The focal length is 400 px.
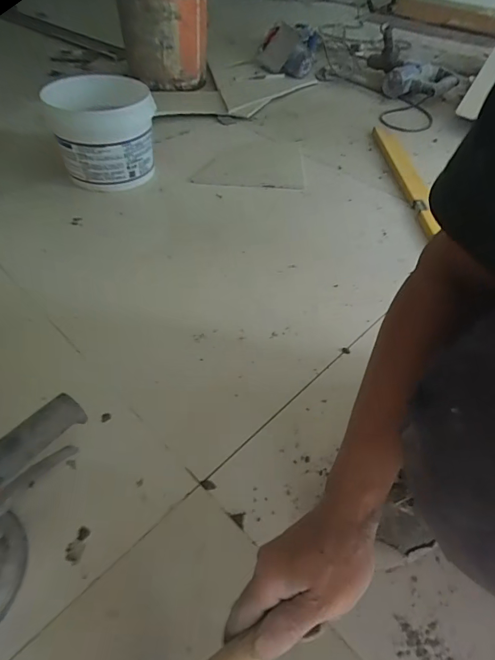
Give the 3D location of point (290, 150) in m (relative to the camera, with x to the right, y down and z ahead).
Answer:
(0.121, -0.505, 1.113)

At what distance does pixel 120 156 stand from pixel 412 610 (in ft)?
3.00

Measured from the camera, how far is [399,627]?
0.40m

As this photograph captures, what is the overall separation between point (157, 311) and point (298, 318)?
0.25 m

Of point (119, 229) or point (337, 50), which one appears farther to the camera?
point (337, 50)

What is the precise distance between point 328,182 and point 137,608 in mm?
927

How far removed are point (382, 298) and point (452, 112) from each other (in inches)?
38.70

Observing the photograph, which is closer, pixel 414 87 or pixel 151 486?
pixel 151 486

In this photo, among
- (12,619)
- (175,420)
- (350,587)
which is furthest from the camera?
(175,420)

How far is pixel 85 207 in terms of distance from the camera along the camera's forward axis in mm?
848

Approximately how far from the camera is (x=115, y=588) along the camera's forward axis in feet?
1.33

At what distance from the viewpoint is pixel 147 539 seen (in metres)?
0.44

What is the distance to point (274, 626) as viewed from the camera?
283mm

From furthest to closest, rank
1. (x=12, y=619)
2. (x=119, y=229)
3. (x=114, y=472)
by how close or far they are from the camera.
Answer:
(x=119, y=229), (x=114, y=472), (x=12, y=619)

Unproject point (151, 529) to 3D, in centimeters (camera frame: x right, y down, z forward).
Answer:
(-10.7, 22.4, 44.4)

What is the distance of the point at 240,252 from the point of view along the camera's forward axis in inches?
30.98

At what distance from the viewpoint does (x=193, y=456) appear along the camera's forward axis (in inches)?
19.80

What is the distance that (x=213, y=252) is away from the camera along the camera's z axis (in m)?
0.77

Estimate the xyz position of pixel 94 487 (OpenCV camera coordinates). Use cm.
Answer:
(-18.0, 18.6, 46.6)

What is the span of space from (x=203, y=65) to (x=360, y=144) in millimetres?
595

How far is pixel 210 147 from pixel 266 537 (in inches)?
39.48

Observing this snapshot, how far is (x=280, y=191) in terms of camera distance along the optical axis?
94.8 cm

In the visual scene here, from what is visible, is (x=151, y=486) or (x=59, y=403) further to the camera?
(x=151, y=486)
